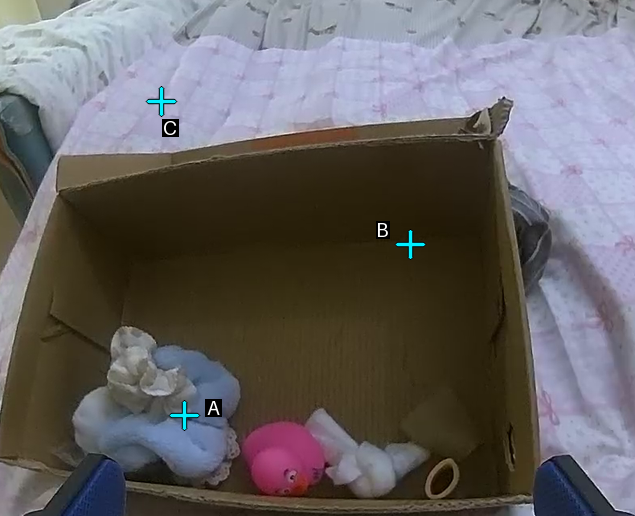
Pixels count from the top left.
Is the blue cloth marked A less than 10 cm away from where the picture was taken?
No.

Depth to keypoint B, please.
It's roughly 34.2 cm from the lens.

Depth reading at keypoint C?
Roughly 74.1 cm.

